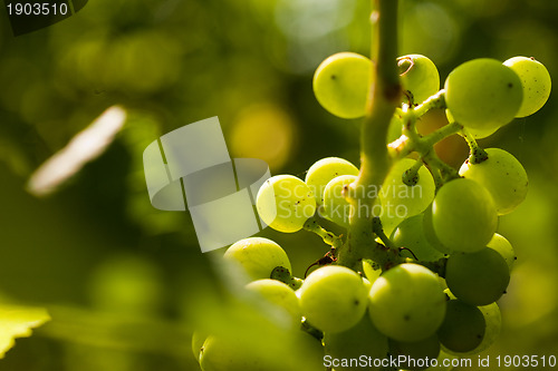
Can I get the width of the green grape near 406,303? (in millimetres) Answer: 14
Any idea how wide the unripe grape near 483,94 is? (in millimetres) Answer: 14
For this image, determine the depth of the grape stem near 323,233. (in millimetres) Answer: 194
